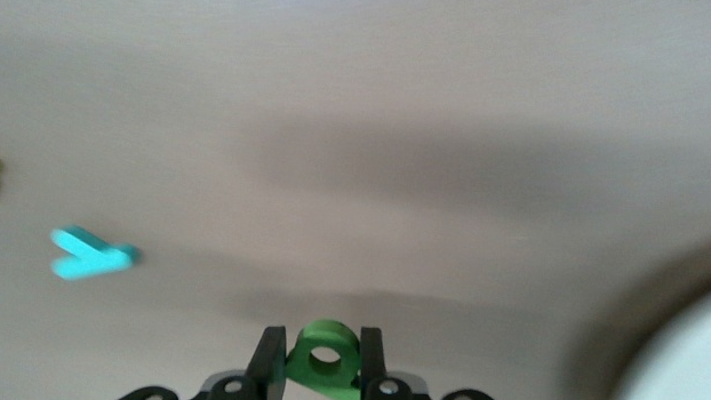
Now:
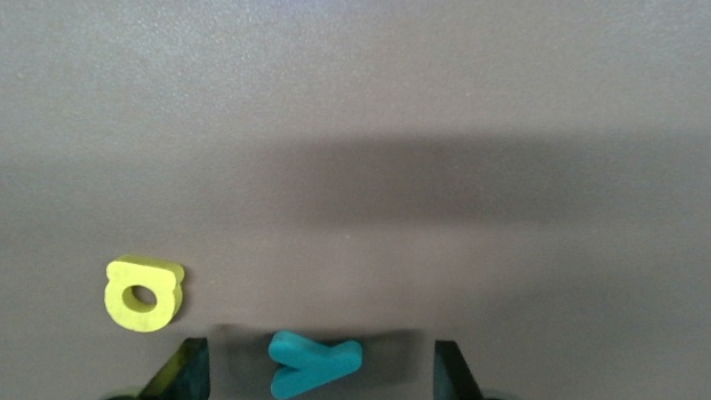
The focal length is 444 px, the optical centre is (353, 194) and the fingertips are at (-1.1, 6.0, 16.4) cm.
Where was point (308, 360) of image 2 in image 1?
[85, 251]
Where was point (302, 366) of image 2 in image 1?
[80, 254]
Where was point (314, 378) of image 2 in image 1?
[88, 265]
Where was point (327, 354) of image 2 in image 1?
[102, 250]
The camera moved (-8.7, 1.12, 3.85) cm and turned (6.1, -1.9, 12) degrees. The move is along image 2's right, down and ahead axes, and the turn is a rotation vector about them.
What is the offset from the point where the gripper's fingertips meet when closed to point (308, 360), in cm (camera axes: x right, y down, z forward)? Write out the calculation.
Match in image 1: (85, 251)
Lens distortion: small
Without the rotation = (85, 251) rotated by (-6.1, 1.9, -12) degrees = (121, 352)
Shift in x = 121 − 308 = -187 px
Pixels from centre = 121 − 353 = -232 px
Depth = (focal length × move right − pixels from centre × move ahead) / shift = (444 × (-8.7) − (-232) × 3.85) / (-187) = (-3862.8 − (-893.2)) / (-187) = -2969.6 / (-187) = 15.9 cm
Right of the camera = (x − centre x) × depth / focal length = (308 − 353) × 15.9 / 444 = -1.6 cm
Down from the camera = (y − centre y) × depth / focal length = (360 − 194) × 15.9 / 444 = 5.9 cm
From the fingertips = (right, down, depth) − fingertips = (-1.6, 5.9, 15.9) − (-1.1, 6.0, 16.4) = (-0.5, -0.1, -0.5) cm
Would closing now pinch that exact spot? yes
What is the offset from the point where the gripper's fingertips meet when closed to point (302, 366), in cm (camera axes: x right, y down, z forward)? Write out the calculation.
Match in image 1: (80, 254)
Lens distortion: small
Without the rotation = (80, 254) rotated by (-6.1, 1.9, -12) degrees = (116, 356)
Shift in x = 116 − 302 = -186 px
Pixels from centre = 116 − 353 = -237 px
Depth = (focal length × move right − pixels from centre × move ahead) / shift = (444 × (-8.7) − (-237) × 3.85) / (-186) = (-3862.8 − (-912.45)) / (-186) = -2950.35 / (-186) = 15.9 cm
Right of the camera = (x − centre x) × depth / focal length = (302 − 353) × 15.9 / 444 = -1.8 cm
Down from the camera = (y − centre y) × depth / focal length = (366 − 194) × 15.9 / 444 = 6.2 cm
From the fingertips = (right, down, depth) − fingertips = (-1.8, 6.2, 15.9) − (-1.1, 6.0, 16.4) = (-0.7, 0.2, -0.5) cm
Would closing now pinch that exact spot? yes
